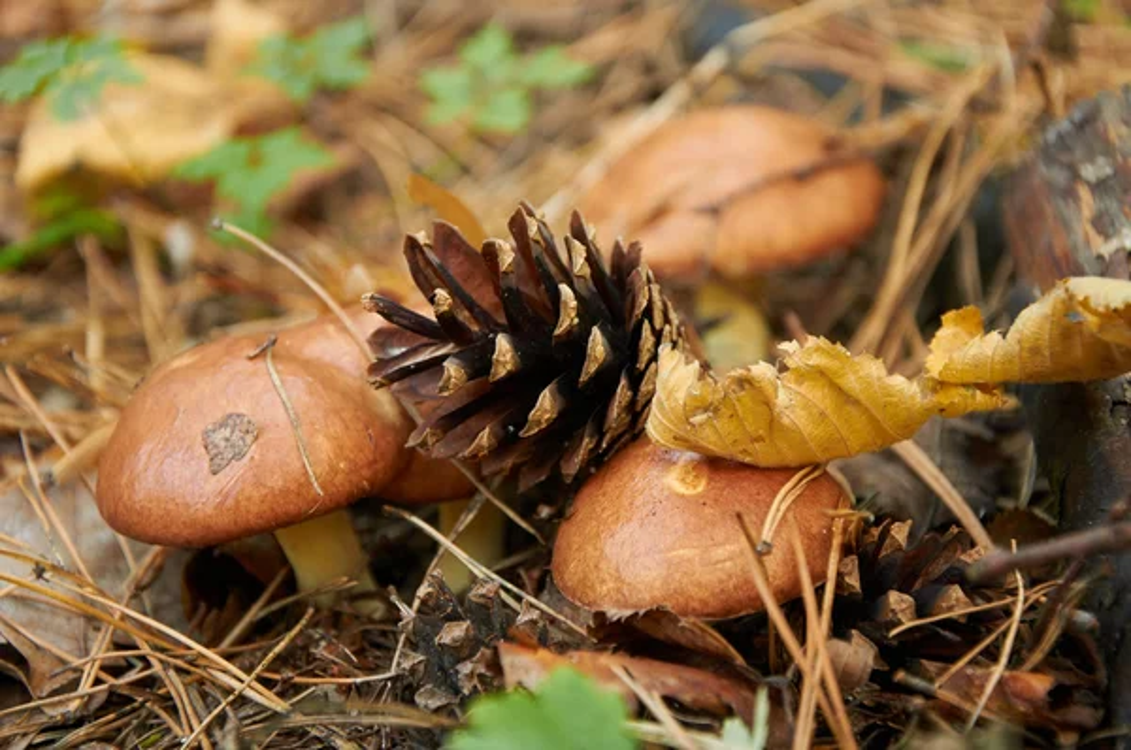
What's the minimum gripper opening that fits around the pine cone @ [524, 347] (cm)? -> 5.0
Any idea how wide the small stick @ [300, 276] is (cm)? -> 0.2
